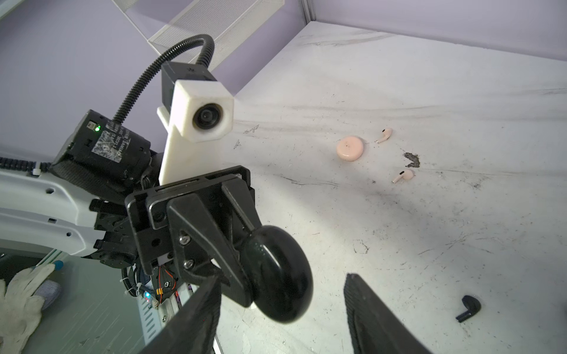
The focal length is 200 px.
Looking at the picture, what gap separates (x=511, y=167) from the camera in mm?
287

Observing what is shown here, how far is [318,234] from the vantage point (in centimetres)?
34.5

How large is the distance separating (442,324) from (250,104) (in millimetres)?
582

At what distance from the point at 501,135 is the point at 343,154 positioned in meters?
0.238

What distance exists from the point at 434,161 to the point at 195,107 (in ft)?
1.228

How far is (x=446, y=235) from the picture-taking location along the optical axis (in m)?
0.279

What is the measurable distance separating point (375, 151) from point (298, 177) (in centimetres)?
15.5

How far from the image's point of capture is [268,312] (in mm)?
105

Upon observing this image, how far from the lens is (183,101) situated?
4.54 inches

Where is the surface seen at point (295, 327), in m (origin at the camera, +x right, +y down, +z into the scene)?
(0.023, 0.215, 0.295)

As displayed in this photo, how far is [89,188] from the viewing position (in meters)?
0.176

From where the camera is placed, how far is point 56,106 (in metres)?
0.447

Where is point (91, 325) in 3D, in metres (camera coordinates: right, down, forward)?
(-0.414, 0.314, 0.436)

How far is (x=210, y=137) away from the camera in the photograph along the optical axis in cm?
13.5

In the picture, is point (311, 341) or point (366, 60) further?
point (366, 60)

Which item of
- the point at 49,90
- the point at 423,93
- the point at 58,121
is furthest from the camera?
the point at 58,121

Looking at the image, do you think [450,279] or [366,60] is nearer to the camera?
[450,279]

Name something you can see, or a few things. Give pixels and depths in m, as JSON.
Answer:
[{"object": "pink charging case", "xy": [349, 148], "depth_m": 0.378}]
